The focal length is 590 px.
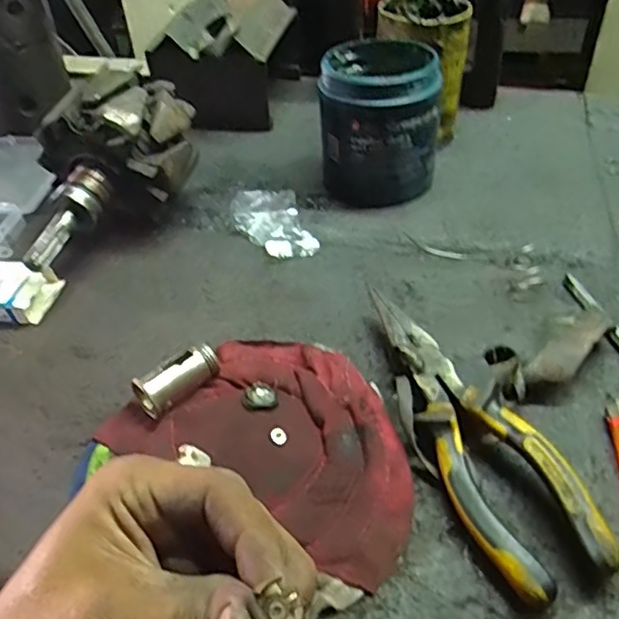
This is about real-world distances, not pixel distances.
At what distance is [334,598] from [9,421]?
0.229m

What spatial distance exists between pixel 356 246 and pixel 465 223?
3.38 inches

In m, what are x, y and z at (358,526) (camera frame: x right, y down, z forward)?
(0.022, 0.100, 0.270)

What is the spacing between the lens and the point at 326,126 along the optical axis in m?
0.465

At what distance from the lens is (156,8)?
0.782 m

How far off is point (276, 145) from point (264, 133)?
0.032 metres

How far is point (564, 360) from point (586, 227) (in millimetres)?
167

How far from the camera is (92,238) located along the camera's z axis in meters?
0.450

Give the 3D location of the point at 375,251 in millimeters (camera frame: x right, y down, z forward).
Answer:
(49, -43, 436)

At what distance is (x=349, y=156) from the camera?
0.452m

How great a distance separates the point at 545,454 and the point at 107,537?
190 mm

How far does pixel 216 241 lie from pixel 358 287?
0.397 ft

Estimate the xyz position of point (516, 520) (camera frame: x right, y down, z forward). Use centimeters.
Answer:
(9.6, 9.8, 27.4)

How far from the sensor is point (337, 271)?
1.381 ft

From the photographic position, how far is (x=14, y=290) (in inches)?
15.94

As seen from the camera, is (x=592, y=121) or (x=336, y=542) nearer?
(x=336, y=542)

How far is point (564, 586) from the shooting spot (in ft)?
0.820

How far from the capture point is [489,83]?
1.899 ft

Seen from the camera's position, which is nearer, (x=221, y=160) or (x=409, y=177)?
(x=409, y=177)

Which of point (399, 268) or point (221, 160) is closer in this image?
point (399, 268)

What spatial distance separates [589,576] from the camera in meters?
0.251

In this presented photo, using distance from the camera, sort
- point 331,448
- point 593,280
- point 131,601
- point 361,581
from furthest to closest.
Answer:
point 593,280, point 331,448, point 361,581, point 131,601

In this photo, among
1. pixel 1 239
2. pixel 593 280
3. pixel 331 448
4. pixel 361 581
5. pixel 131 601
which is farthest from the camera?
pixel 1 239
